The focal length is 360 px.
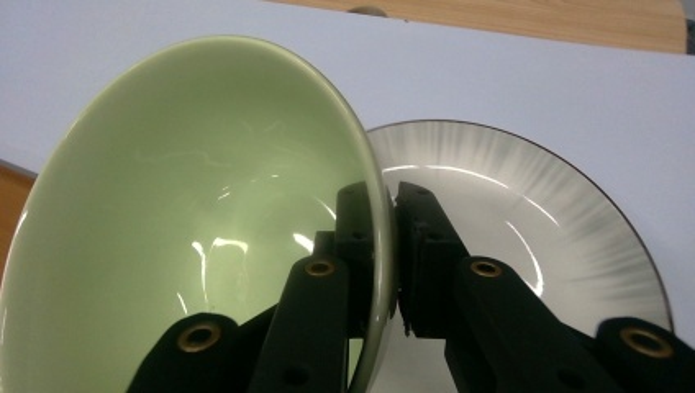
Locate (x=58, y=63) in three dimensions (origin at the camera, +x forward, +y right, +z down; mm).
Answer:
(337, -275, -127)

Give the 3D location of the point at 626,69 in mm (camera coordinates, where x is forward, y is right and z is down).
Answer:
(235, 186, -84)

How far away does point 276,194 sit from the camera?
18.0 cm

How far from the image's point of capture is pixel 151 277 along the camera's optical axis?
6.75 inches

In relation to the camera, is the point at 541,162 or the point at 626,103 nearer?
the point at 541,162

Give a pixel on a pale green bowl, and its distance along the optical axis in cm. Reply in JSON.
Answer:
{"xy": [204, 221], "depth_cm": 18.2}

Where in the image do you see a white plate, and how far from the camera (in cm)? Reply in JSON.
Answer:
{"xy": [525, 221], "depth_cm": 18.9}

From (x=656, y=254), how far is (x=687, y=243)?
0.054 feet

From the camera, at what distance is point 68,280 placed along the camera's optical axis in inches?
5.71

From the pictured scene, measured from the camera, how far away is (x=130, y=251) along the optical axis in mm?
168

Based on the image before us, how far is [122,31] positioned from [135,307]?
30.3 cm

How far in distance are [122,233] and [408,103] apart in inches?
7.42

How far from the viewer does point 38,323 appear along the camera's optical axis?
127 mm

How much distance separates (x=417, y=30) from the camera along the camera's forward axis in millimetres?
283

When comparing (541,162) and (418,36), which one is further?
(418,36)

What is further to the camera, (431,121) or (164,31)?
(164,31)

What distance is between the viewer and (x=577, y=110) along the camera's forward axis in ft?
0.741

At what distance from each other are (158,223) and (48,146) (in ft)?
0.632

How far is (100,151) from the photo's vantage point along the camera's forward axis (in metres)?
0.152
